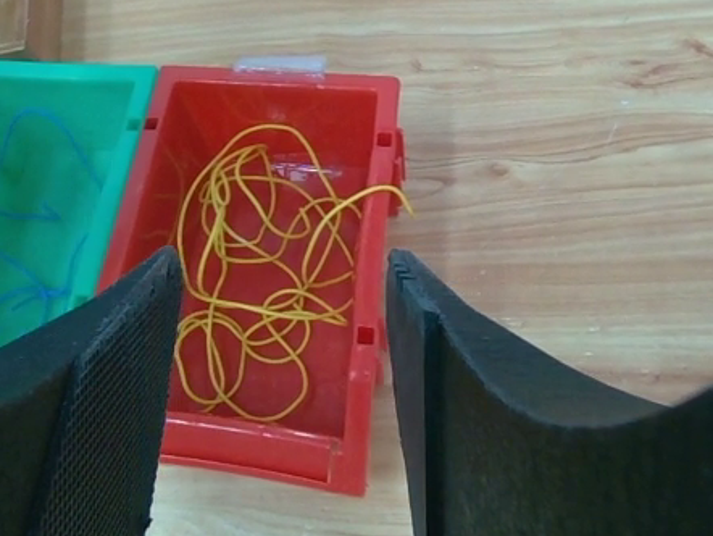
At what distance from the camera does the glossy red plastic bin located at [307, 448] appear (centimetres)? No need to be exact. Answer: 29 cm
